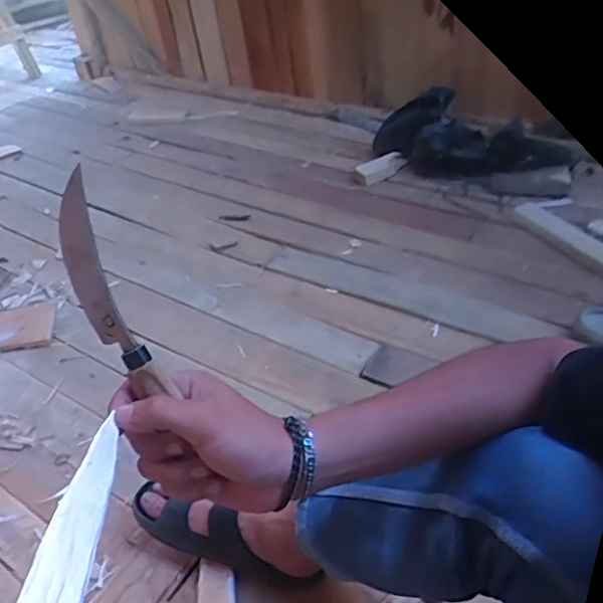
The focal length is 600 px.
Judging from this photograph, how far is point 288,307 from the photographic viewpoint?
3.897ft

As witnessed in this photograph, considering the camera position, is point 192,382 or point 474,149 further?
point 474,149

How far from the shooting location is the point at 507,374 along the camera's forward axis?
445 mm

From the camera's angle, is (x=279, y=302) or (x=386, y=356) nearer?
(x=386, y=356)

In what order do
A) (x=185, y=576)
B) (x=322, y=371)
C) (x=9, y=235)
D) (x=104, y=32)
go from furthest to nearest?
1. (x=104, y=32)
2. (x=9, y=235)
3. (x=322, y=371)
4. (x=185, y=576)

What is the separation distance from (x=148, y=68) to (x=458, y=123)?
1.245 metres

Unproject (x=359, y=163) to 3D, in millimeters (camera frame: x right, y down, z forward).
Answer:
(160, -383, 1653)

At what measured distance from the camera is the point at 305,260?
1303 mm

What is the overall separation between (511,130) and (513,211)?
289 mm

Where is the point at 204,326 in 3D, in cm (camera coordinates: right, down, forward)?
(-19.2, 4.9, 117.9)

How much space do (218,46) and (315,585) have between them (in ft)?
5.597

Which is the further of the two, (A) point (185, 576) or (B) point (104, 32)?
(B) point (104, 32)

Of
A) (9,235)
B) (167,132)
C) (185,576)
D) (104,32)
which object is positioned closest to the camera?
(185,576)

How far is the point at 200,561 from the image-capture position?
30.48 inches

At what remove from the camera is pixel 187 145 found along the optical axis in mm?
1771

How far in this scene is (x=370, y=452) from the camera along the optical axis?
398mm

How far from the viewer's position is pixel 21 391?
3.542 feet

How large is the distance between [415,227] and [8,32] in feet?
6.494

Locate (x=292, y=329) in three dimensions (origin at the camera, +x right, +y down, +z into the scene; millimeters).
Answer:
(-16, 52, 1129)

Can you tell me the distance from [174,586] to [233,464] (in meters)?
0.517

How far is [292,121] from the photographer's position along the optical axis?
1899 millimetres

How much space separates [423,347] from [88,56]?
1.951m

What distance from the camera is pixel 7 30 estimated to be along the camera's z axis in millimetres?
2375
